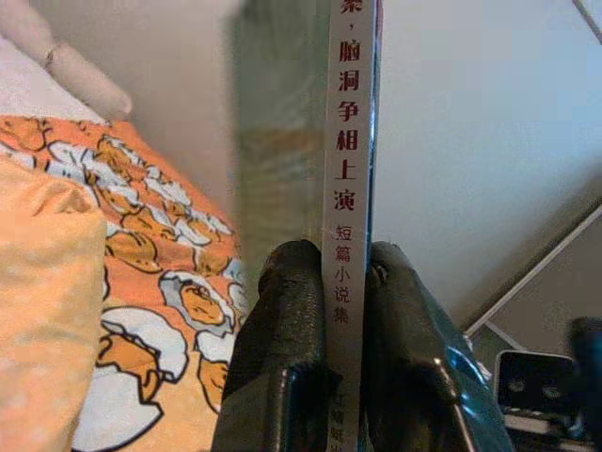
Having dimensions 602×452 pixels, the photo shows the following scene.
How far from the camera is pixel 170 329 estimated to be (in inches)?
23.40

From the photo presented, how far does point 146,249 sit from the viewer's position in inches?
28.26

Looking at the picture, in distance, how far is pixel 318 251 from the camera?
80 mm

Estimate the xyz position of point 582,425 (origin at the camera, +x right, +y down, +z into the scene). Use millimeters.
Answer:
(148, 106, 202)

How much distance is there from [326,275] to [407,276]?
15mm

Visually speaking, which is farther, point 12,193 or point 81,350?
point 12,193

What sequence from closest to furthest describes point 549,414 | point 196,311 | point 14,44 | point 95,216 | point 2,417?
point 549,414
point 2,417
point 95,216
point 196,311
point 14,44

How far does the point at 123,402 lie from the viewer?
42.0cm

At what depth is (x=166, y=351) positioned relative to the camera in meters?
0.541

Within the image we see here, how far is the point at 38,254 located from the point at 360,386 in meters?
0.424

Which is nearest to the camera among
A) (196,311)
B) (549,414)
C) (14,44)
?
(549,414)

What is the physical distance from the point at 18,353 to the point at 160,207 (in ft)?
2.259

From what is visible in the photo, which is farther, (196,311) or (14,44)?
(14,44)

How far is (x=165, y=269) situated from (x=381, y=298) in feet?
2.373

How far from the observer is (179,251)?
0.814 m

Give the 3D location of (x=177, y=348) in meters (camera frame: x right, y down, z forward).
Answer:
(-0.190, 0.183, 0.566)

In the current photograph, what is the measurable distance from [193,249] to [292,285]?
820 millimetres

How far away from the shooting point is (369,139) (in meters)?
0.069

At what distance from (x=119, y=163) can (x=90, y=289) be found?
0.676 m

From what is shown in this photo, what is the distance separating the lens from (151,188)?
1041mm

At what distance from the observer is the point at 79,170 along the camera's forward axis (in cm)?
75.9

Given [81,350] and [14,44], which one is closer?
[81,350]

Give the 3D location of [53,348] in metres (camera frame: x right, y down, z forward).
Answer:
(-0.223, 0.109, 0.335)
